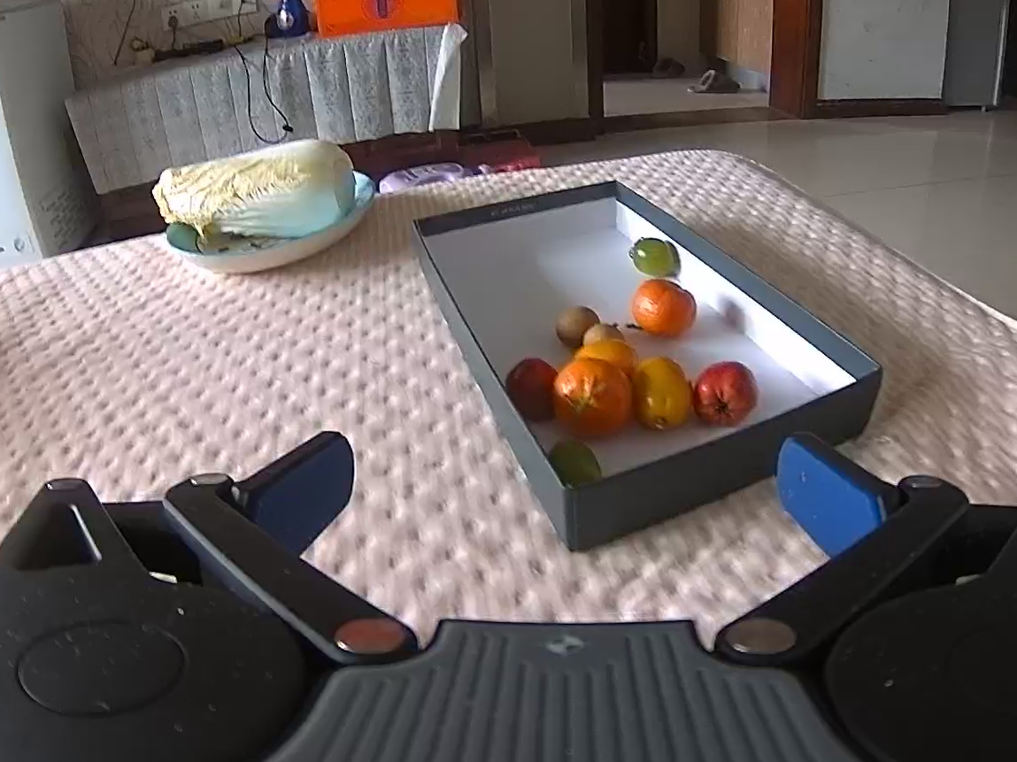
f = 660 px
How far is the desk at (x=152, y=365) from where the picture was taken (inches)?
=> Roughly 15.6 in.
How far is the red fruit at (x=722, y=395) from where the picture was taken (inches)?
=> Roughly 12.4 in.
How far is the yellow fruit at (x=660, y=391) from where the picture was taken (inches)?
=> Roughly 12.5 in.
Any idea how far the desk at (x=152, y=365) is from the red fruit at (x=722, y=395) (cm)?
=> My estimate is 37.5 cm.
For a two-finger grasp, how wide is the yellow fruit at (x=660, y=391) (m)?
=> It's about 0.029 m across.
